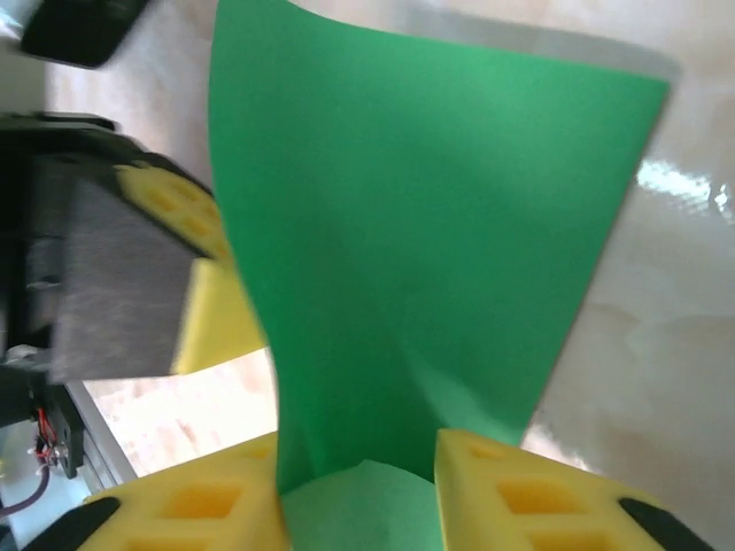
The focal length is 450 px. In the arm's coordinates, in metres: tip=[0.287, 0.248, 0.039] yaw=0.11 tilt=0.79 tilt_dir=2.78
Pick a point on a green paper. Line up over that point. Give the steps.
Green paper: pixel (419, 189)
Spot straight below the gripper: (433, 415)
Offset right in the image ≈ -0.005 m
Offset up in the image ≈ 0.054 m
Image right, in the arm's axes = (cos(yaw), sin(yaw)) = (cos(0.11), sin(0.11)) = (0.994, 0.110)
Image up, in the arm's axes = (-sin(yaw), cos(yaw)) = (-0.110, 0.994)
Move = offset right × image right + offset up × image up = -0.005 × (0.994, 0.110) + 0.054 × (-0.110, 0.994) = (-0.011, 0.053) m
Goal = tip + move = (0.287, 0.248) + (-0.011, 0.053) = (0.276, 0.301) m
Length of the move = √((-0.011)² + 0.053²) = 0.054 m
Lined up already (within 0.02 m)? 0.054 ≥ 0.02, so no
